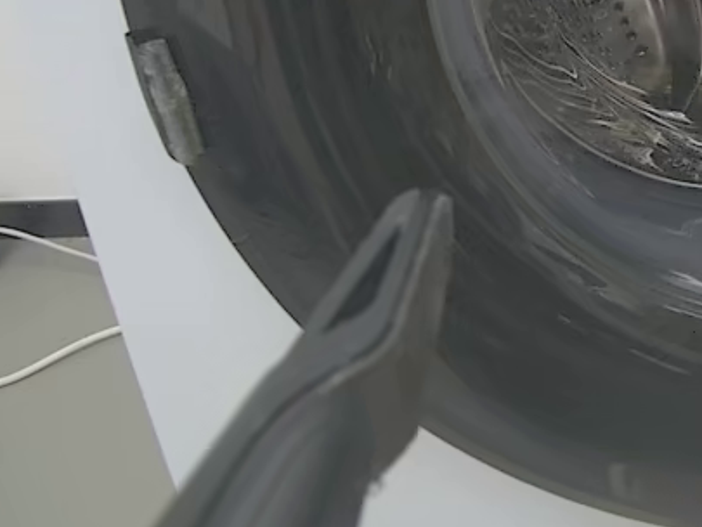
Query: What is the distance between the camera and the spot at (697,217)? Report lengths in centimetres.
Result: 38.8 centimetres
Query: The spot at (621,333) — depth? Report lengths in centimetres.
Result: 37.4 centimetres
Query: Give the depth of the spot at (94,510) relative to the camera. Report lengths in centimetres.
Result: 82.9 centimetres
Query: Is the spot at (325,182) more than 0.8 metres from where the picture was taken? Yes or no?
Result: No
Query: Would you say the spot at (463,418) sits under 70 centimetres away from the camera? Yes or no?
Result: Yes
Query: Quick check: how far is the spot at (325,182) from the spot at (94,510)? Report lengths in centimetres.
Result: 57.1 centimetres
